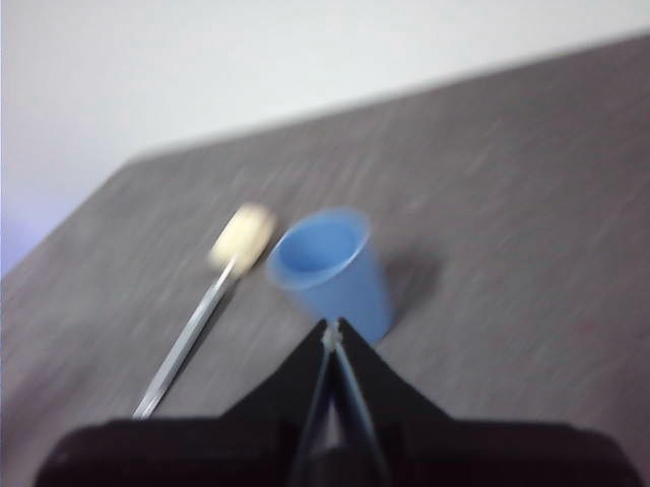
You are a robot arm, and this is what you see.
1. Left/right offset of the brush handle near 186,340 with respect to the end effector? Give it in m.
0.155 meters left
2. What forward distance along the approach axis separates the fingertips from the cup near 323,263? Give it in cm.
25.9 centimeters
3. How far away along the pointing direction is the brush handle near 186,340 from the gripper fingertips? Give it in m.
0.302 meters
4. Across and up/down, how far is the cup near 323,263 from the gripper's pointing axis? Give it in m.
0.008 meters left; 0.093 meters down
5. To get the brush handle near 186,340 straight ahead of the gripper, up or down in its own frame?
down
